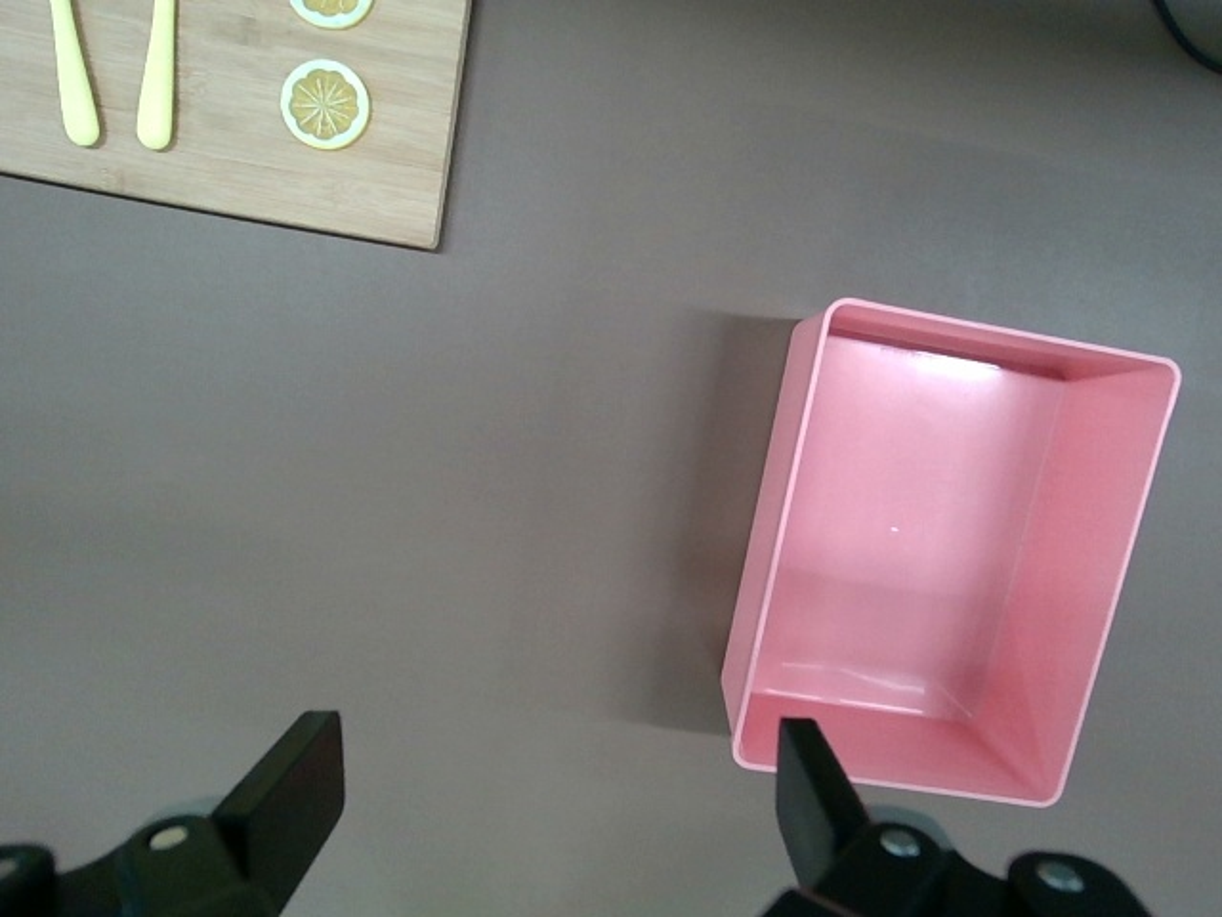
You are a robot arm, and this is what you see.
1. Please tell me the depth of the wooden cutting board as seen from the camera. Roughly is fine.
518 mm
